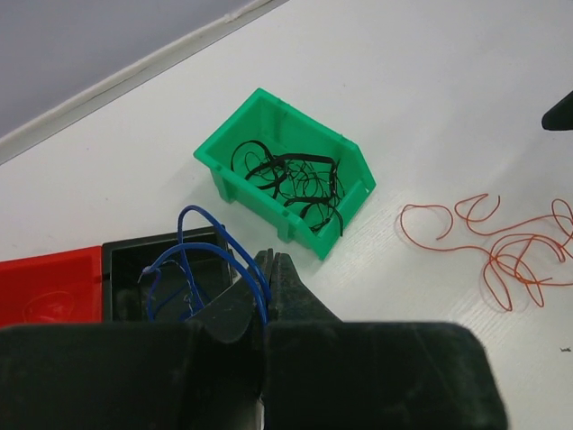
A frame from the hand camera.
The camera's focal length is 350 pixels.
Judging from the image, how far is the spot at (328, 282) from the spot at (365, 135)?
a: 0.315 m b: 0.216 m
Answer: b
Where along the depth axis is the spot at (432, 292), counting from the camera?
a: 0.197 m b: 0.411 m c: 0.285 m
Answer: b
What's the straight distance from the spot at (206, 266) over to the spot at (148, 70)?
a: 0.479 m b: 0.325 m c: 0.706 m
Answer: b
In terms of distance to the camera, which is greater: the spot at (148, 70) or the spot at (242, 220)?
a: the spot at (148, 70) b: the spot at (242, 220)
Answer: a
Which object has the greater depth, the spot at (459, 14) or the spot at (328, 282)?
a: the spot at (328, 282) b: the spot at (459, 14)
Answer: b
